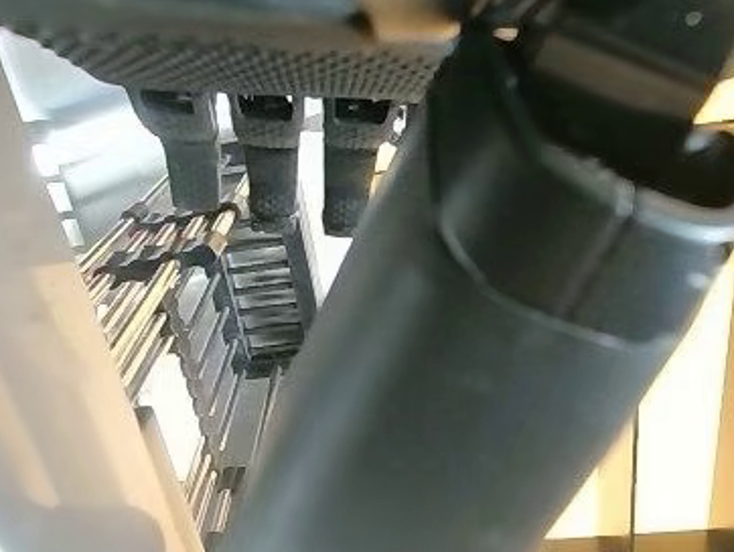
> Estimate depth: the spot at pixel (315, 72).
A) 205 millimetres B) 124 millimetres C) 45 millimetres D) 75 millimetres
D)
> The spot at pixel (544, 447) — depth?
A) 62 millimetres B) 36 millimetres C) 109 millimetres
A)
> dist the spot at pixel (396, 382) to the spot at pixel (169, 55)?
A) 46 millimetres B) 87 millimetres C) 24 millimetres D) 13 millimetres
A)
> which is deeper the spot at pixel (169, 55) or the spot at pixel (21, 155)
A) the spot at pixel (21, 155) B) the spot at pixel (169, 55)
A)
> Please determine how far apart the spot at pixel (544, 447) and the spot at pixel (21, 155) are.
A) 98 millimetres B) 155 millimetres
A)
> What is the depth value of the spot at pixel (78, 45)?
A) 134 millimetres B) 66 millimetres
B)
> Depth to the spot at pixel (396, 382), please.
A) 41 millimetres B) 89 millimetres C) 132 millimetres D) 61 millimetres
D)
